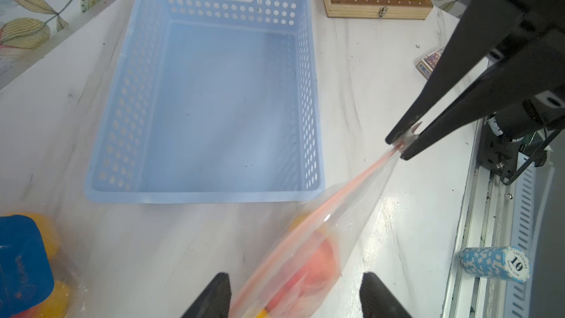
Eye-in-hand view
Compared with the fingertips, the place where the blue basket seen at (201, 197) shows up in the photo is higher.
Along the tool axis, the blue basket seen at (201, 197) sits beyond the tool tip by 13.5 cm.
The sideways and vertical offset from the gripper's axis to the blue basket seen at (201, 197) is 10.2 cm left and 5.3 cm down.
